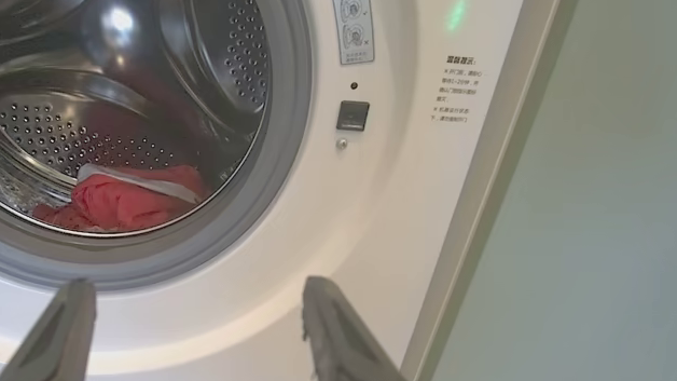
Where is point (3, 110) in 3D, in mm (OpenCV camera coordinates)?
(-452, -114, 654)

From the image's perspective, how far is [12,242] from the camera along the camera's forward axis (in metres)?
0.41

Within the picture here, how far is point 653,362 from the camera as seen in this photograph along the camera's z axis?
652mm

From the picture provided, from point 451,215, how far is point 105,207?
0.38 m

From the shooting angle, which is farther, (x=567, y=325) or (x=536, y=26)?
(x=567, y=325)

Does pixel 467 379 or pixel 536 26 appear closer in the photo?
pixel 536 26

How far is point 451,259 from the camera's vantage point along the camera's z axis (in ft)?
1.65

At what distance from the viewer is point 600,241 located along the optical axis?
542mm

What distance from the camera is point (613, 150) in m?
0.50

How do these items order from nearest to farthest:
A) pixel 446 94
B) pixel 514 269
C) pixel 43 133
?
1. pixel 446 94
2. pixel 514 269
3. pixel 43 133

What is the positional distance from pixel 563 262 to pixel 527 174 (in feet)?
0.37

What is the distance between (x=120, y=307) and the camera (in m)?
0.45

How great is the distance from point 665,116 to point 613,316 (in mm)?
214

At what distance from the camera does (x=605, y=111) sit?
477 millimetres

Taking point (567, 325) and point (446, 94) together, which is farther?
point (567, 325)

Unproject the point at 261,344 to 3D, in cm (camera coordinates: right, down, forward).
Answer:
(-7.0, 14.4, 48.4)

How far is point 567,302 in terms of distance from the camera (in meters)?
0.57

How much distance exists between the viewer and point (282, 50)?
38.9 centimetres

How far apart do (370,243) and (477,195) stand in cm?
9.8

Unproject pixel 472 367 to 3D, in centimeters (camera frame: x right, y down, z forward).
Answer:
(13.6, 18.3, 57.7)

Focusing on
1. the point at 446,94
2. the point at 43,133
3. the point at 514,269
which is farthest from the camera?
the point at 43,133

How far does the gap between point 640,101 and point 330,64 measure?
256 mm

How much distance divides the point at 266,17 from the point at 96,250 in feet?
0.83
